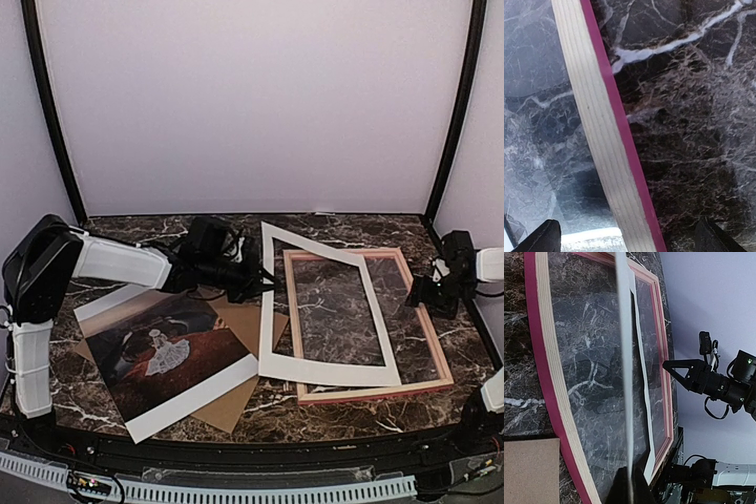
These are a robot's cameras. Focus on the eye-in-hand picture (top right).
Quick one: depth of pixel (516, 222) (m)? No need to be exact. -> 0.13
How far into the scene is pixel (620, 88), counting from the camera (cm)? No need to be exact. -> 10
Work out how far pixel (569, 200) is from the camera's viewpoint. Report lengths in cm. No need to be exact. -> 11
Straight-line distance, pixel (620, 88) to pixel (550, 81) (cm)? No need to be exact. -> 4
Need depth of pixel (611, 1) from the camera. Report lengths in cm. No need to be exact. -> 10
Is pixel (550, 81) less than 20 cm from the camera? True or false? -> true
